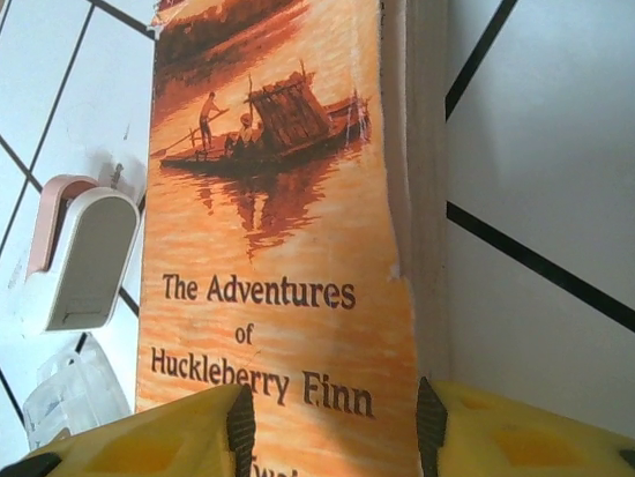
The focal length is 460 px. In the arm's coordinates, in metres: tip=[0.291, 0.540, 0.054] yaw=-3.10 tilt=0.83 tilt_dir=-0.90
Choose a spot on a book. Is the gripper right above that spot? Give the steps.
Book: pixel (279, 221)
Spot straight below the gripper: (370, 395)
Offset right in the image ≈ -0.024 m
Offset up in the image ≈ 0.044 m
Image right, in the arm's axes = (cos(yaw), sin(yaw)) = (cos(-3.10), sin(-3.10)) = (-0.999, -0.042)
Image up, in the arm's axes = (-sin(yaw), cos(yaw)) = (0.042, -0.999)
Move = offset right × image right + offset up × image up = -0.024 × (-0.999, -0.042) + 0.044 × (0.042, -0.999) = (0.026, -0.043) m
Target = tip + move = (0.291, 0.540) + (0.026, -0.043) = (0.317, 0.497) m
Length of the move = √(0.026² + (-0.043)²) = 0.050 m
Lined up (within 0.02 m)? 0.050 ≥ 0.02, so no
